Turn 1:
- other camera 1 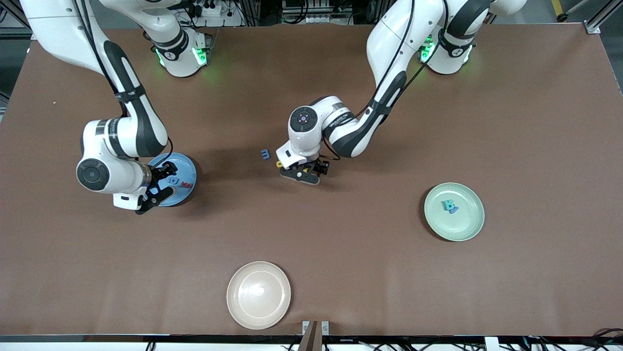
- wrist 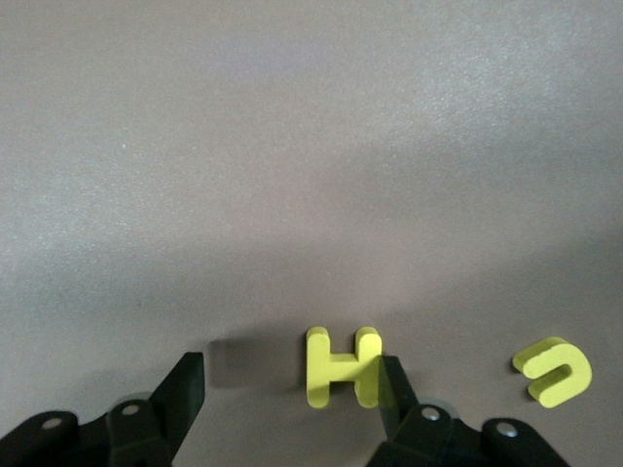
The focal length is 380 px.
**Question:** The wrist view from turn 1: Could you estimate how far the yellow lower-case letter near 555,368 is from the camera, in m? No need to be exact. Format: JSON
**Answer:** {"answer_m": 0.15}

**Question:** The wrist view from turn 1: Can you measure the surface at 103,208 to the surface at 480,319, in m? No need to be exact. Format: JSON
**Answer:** {"answer_m": 0.16}

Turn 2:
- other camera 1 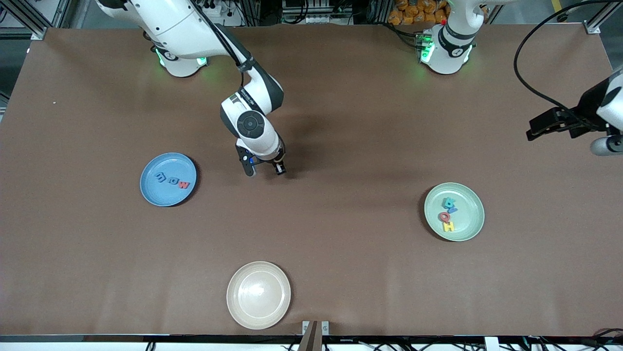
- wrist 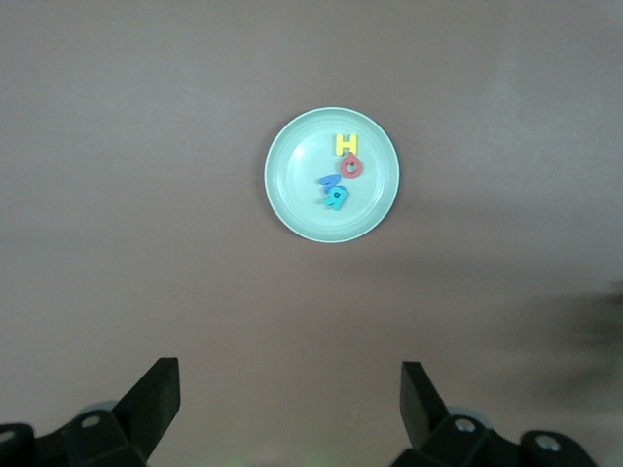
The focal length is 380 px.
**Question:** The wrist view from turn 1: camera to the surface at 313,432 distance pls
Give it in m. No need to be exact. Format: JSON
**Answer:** {"answer_m": 0.16}

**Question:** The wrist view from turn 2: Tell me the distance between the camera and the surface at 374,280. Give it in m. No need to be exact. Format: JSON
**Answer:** {"answer_m": 0.62}

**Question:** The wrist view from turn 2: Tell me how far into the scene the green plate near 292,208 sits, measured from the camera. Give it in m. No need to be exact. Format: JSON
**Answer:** {"answer_m": 0.58}

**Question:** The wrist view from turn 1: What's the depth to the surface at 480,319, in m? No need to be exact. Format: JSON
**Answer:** {"answer_m": 0.15}

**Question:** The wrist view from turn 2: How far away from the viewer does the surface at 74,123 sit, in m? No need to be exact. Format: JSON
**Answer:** {"answer_m": 0.56}

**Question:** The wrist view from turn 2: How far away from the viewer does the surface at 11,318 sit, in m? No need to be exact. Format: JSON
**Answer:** {"answer_m": 0.62}

